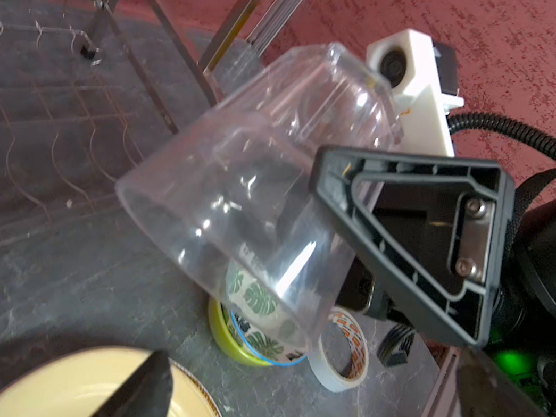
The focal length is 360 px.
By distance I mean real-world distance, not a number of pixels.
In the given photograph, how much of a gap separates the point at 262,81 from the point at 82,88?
1.331 ft

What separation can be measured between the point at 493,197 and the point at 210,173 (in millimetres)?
101

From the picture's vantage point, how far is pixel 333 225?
11.0 cm

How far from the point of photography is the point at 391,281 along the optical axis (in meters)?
0.117

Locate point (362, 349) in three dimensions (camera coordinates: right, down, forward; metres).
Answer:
(0.120, 0.181, 0.515)

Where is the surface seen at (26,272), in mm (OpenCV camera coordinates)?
(-212, 48, 339)

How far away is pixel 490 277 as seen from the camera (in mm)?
123

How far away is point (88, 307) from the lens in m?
0.357

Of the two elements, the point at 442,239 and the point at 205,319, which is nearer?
the point at 442,239

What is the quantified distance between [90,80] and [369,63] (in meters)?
0.402

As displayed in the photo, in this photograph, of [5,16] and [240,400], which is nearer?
[240,400]

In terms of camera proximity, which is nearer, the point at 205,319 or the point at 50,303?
the point at 50,303

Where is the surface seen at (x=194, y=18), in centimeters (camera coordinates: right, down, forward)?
(-15.9, -34.6, 68.1)

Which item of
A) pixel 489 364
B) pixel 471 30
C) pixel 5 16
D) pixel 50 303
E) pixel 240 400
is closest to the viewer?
pixel 489 364

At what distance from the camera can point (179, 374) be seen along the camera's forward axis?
0.330 metres

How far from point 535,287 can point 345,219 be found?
14.3 cm

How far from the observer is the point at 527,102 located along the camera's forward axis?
51.9cm

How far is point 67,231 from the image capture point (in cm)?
37.3

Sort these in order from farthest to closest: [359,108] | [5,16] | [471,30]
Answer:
1. [471,30]
2. [5,16]
3. [359,108]

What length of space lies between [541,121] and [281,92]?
1.863ft

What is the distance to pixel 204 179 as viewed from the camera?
11.6 centimetres

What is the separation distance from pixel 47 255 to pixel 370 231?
338 millimetres

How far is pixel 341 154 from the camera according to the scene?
4.14 inches
